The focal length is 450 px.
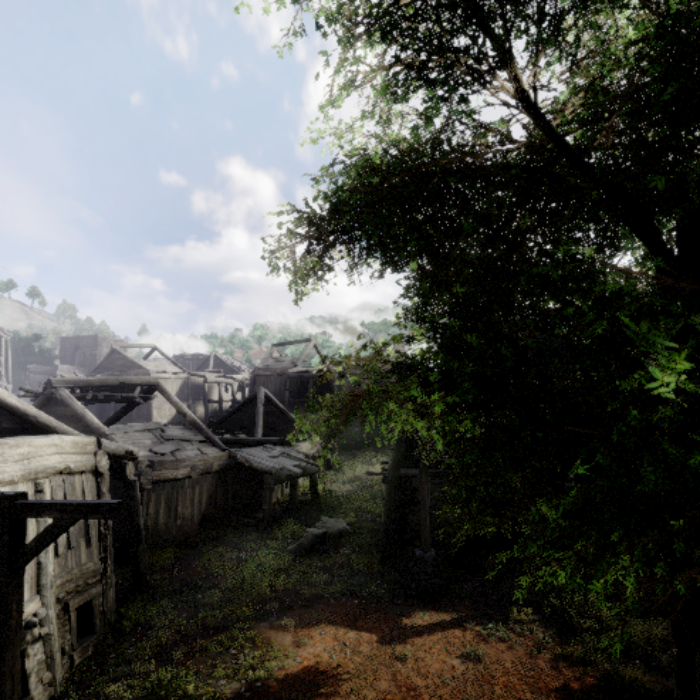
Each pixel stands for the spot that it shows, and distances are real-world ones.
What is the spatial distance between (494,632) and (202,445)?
14092 millimetres

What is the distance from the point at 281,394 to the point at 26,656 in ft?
119

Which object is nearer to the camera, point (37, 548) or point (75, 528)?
point (37, 548)

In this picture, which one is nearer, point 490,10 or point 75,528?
point 490,10

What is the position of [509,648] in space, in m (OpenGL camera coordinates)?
(3.66, -6.91, -9.97)

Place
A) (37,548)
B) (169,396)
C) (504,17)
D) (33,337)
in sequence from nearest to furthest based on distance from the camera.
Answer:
(504,17) < (37,548) < (169,396) < (33,337)

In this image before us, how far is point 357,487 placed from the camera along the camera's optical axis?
26003 mm

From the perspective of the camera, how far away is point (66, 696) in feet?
27.1

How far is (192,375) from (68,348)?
25.0 metres

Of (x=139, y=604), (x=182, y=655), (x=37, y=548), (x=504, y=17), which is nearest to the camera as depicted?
(x=504, y=17)

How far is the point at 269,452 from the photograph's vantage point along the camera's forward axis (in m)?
22.3

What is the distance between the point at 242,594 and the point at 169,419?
35.4 metres

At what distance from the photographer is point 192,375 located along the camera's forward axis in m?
47.8

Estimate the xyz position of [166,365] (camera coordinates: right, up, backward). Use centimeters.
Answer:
(-1917, -183, -4706)

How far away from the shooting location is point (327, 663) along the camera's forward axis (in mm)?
9372

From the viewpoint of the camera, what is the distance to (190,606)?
11.8 m

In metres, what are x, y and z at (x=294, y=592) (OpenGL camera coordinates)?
(-1.66, -7.26, -12.88)

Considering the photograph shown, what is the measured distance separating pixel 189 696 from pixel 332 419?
296 inches

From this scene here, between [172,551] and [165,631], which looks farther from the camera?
[172,551]

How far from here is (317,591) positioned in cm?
1281

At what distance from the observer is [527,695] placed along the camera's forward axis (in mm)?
8383

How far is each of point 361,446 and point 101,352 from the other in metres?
42.7

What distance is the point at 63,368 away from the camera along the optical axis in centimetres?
5566
